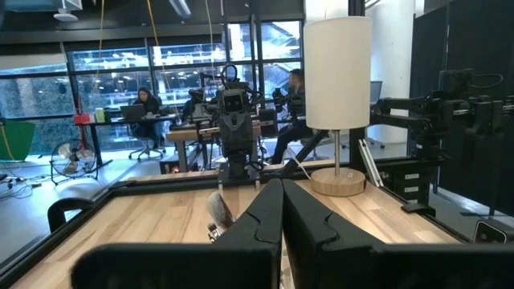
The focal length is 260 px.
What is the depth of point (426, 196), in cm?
83.6
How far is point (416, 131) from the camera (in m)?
0.853
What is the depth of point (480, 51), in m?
2.077
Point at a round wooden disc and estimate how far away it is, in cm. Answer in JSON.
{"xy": [345, 185], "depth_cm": 65.5}
